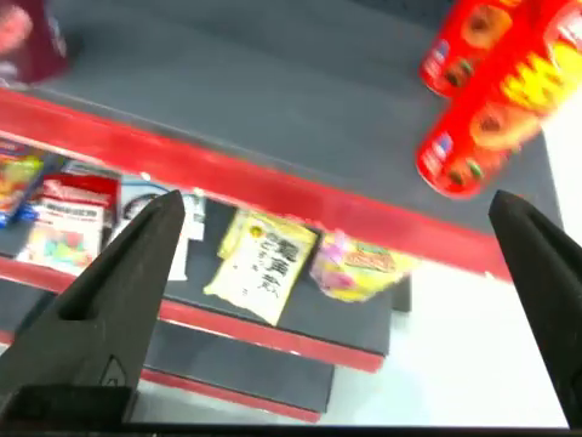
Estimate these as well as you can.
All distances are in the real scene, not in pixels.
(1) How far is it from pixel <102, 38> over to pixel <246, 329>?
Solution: Just about 49.1 cm.
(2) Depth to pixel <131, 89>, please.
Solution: 34.1 cm or so.
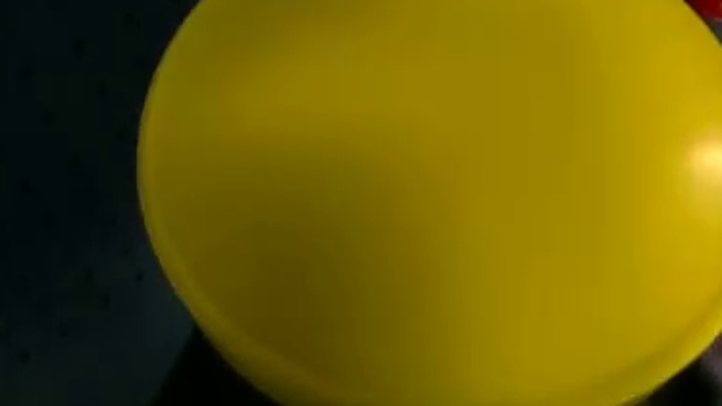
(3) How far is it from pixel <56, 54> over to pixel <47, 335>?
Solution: Just about 16.0 cm.
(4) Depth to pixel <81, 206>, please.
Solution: 32.6 cm or so.
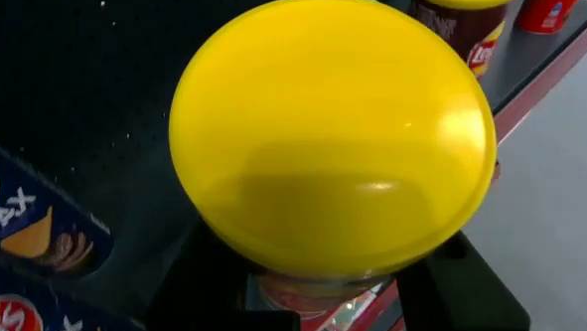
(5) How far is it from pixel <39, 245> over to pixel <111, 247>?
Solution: Just about 7.9 cm.
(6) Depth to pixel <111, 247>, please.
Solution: 35.1 cm or so.
